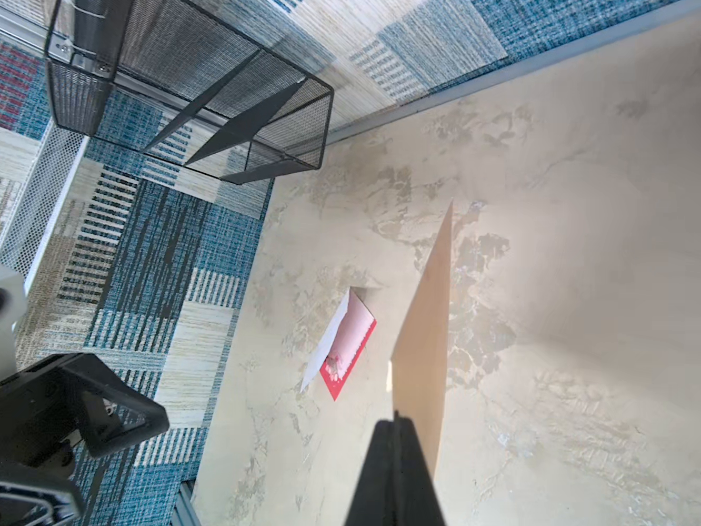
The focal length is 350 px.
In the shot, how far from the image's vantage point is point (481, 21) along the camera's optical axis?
368mm

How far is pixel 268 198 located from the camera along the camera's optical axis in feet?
3.054

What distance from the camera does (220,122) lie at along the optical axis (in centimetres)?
80.8

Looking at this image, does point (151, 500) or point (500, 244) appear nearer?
point (500, 244)

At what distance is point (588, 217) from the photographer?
28.2 cm

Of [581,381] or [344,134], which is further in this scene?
[344,134]

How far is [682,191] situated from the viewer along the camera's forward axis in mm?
232

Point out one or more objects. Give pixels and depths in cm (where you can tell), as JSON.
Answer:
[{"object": "letter", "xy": [341, 351], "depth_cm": 51.4}, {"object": "envelope", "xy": [427, 334]}]

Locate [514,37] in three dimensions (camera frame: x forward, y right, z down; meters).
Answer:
(0.372, 0.188, -0.241)

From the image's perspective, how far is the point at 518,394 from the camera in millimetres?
302

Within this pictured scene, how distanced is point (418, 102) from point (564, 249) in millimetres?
324

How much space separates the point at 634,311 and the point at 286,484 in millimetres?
501

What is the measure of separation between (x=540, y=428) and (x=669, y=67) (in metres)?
0.297

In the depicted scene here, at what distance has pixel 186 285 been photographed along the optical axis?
2.749 ft

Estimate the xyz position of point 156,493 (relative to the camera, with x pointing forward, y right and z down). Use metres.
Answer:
(0.835, -0.401, 0.450)

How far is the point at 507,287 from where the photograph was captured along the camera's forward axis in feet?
1.085

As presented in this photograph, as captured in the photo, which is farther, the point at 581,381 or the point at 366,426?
the point at 366,426

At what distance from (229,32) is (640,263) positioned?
22.52 inches
